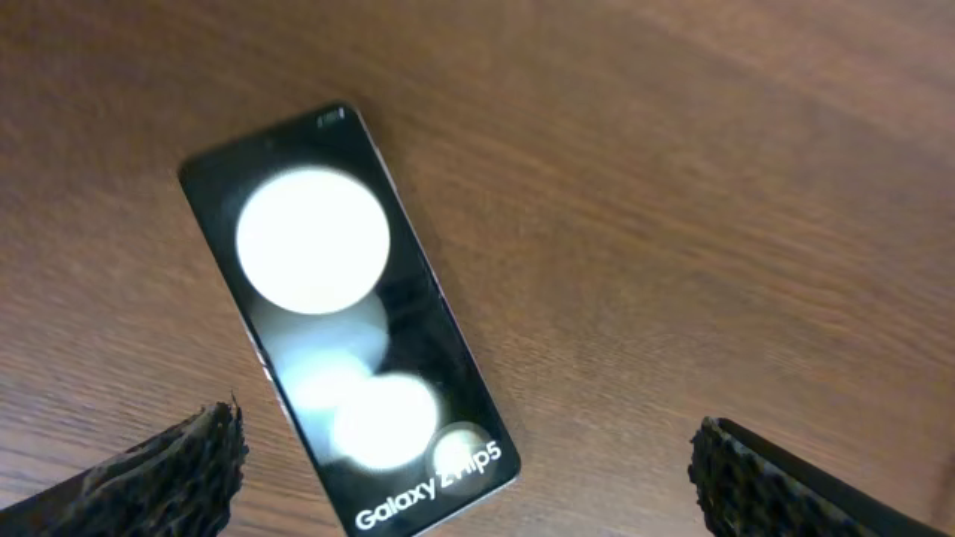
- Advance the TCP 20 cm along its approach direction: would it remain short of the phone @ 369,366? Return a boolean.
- false
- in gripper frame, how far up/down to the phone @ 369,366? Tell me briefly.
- Shift 4.3 cm down.
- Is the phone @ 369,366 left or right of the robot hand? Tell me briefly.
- Left.
